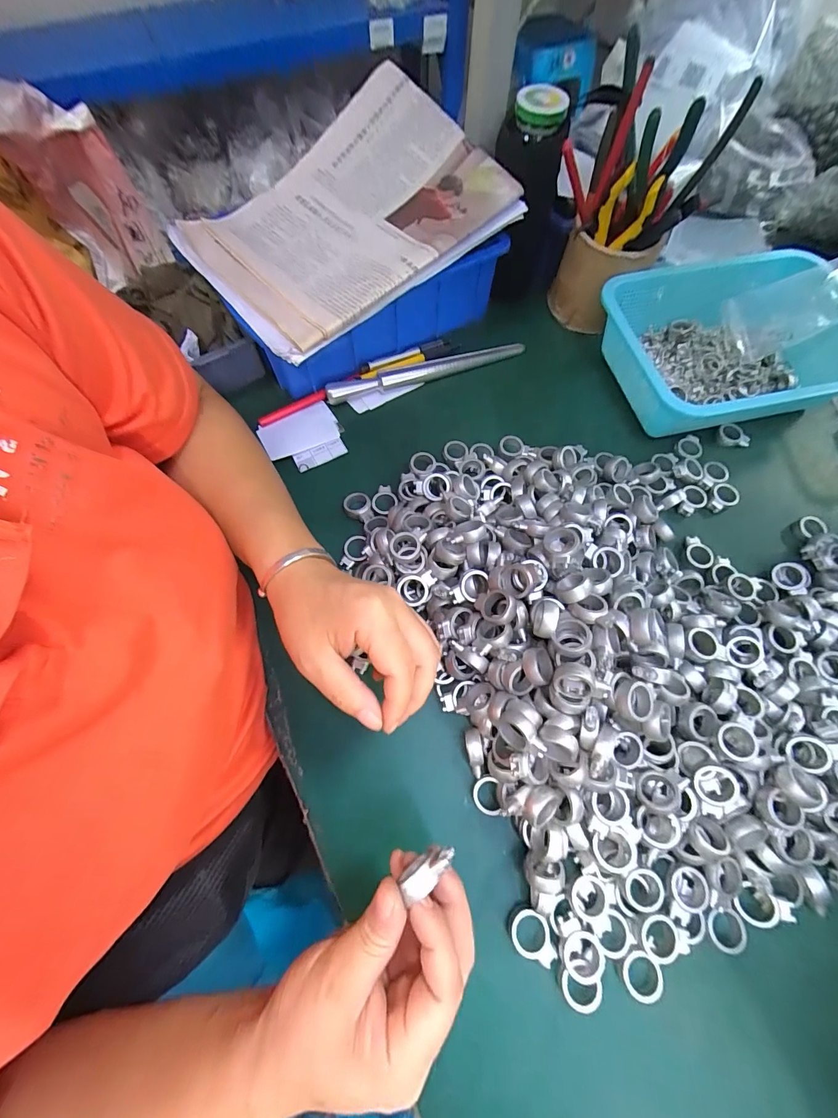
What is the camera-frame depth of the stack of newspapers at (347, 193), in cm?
39.8
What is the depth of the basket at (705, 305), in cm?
42.9
